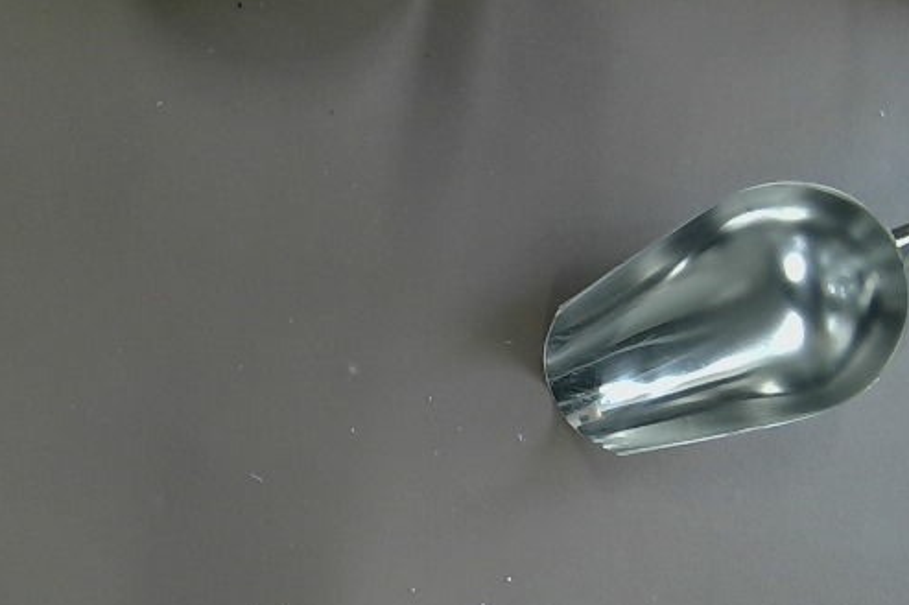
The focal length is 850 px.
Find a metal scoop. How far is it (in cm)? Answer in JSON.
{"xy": [732, 316], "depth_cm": 35.9}
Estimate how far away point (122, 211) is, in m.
0.384
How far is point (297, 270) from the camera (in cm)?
38.4
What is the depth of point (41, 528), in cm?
37.4
